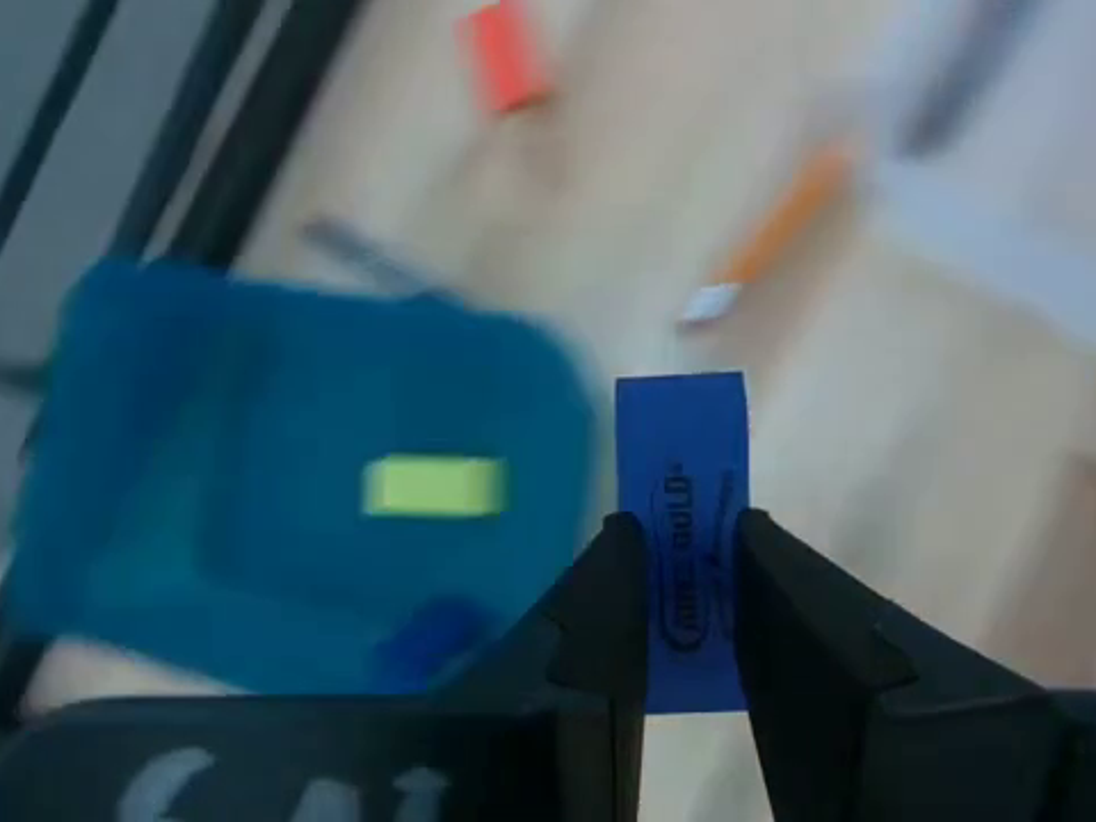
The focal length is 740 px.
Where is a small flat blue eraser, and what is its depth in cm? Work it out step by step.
Pixel: (681, 542)
Endpoints: (679, 374), (691, 712)
Apparent span = √((691 - 679)² + (712 - 374)²) = 338 px
True span ≈ 4.7 cm
Depth = focal length × true span / apparent span = 740 × 4.7 / 338 = 10.3 cm
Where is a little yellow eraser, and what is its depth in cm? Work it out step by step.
Pixel: (434, 485)
Endpoints: (434, 455), (434, 517)
Apparent span = 517 - 455 = 62 px
True span ≈ 2.3 cm
Depth = focal length × true span / apparent span = 740 × 2.3 / 62 = 27.5 cm
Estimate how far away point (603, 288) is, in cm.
27.2
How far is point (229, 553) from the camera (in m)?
0.30
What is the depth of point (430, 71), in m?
0.30
